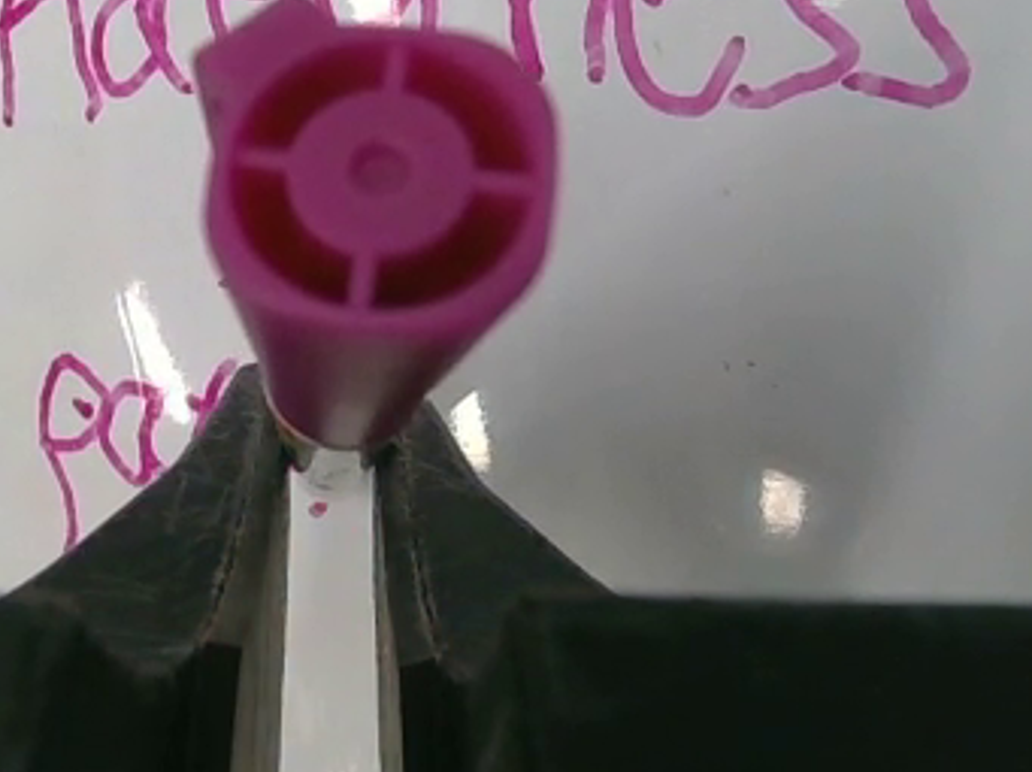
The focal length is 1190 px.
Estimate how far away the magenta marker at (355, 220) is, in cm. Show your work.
Real size: about 1.5 cm
Opposite edges: (207, 232), (551, 206)
Size in pixels = sqrt((551 - 207)^2 + (232 - 206)^2) = 345 px
Depth = focal length * real size / size in pixels = 1190 * 1.5 / 345 = 5.2 cm
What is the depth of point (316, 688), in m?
0.220
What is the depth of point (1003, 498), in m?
0.150
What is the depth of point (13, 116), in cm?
22.1
